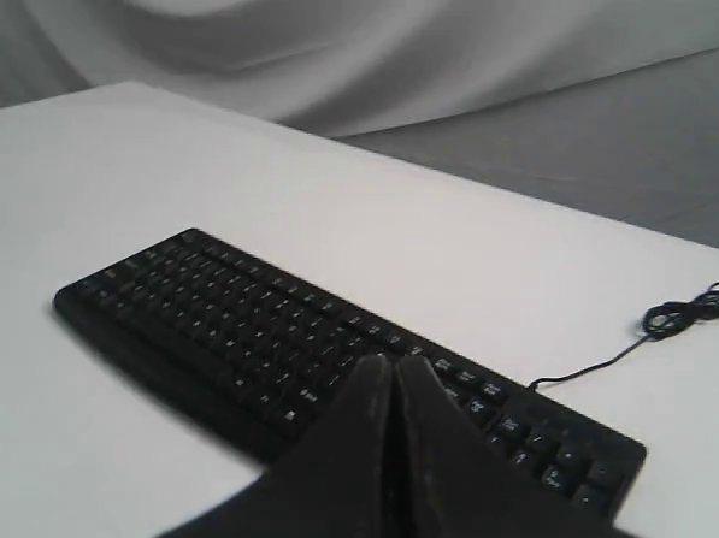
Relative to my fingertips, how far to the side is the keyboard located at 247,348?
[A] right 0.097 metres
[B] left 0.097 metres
B
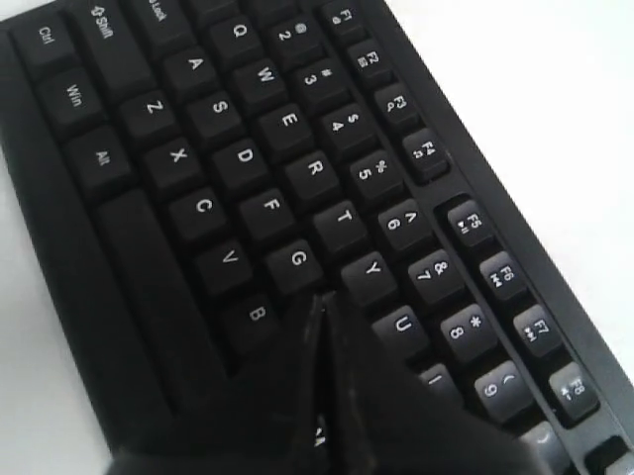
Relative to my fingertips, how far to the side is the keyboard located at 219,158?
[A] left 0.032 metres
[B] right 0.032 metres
A
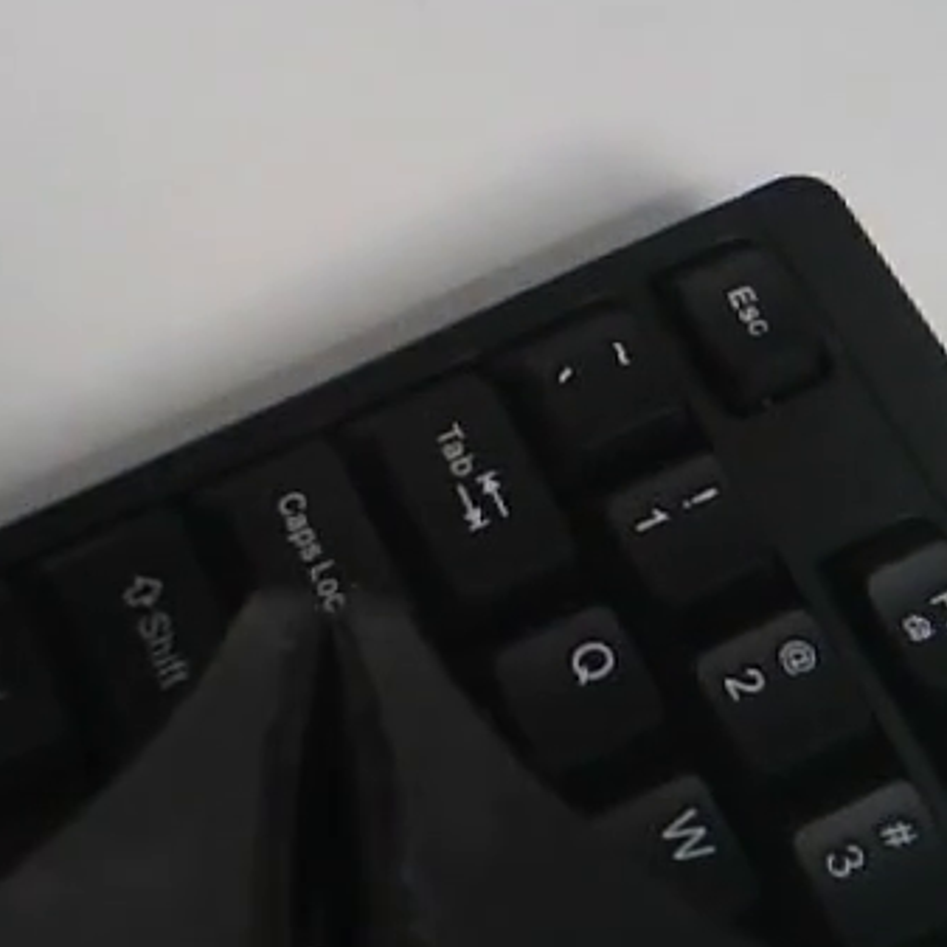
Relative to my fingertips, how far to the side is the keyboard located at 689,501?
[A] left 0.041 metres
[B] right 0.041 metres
B
